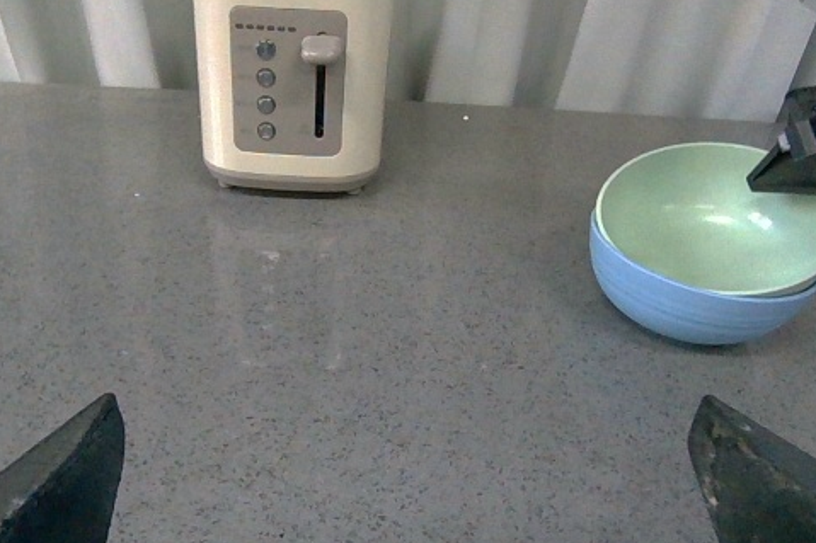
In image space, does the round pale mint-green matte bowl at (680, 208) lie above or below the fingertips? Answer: above
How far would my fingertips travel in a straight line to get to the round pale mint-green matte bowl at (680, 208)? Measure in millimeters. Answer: 433 mm
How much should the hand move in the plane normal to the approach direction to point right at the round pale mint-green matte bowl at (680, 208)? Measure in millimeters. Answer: 228 mm to the right and 122 mm down
